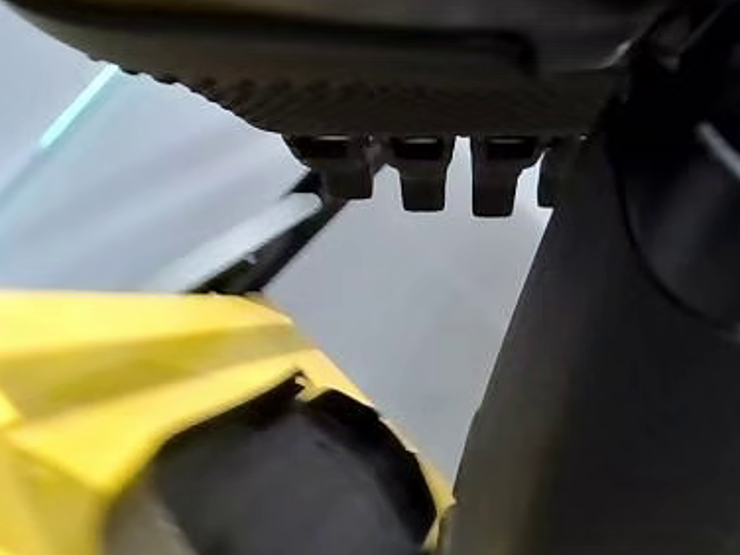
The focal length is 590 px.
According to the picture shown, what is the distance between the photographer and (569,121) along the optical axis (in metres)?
0.079

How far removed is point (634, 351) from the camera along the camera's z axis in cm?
6.8

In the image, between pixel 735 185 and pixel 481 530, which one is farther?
pixel 481 530

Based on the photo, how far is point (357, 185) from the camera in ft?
0.436

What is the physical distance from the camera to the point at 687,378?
6.4cm

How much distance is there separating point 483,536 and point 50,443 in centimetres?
13.6

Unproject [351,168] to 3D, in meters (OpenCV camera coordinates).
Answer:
(-0.004, -0.023, 0.124)

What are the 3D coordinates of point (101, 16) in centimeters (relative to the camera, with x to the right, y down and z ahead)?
(-2.7, -2.7, 6.5)

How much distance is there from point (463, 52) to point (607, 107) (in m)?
0.022

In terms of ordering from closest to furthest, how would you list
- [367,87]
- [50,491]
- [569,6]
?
[569,6]
[367,87]
[50,491]

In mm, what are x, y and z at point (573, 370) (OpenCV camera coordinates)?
(27, 12, 77)

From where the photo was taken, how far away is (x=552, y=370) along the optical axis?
0.266ft

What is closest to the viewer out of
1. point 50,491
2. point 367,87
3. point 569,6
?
point 569,6

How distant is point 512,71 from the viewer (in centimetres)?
6.2

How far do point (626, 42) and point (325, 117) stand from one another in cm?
4.5

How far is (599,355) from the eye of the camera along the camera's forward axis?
72mm

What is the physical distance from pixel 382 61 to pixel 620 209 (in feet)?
0.106

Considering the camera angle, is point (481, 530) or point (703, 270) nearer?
point (703, 270)

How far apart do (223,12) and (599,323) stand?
5.5 cm

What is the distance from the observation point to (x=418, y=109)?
0.263 ft

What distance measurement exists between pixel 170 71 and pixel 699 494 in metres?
0.079

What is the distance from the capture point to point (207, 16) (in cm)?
6.3

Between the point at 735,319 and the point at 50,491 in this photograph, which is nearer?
the point at 735,319
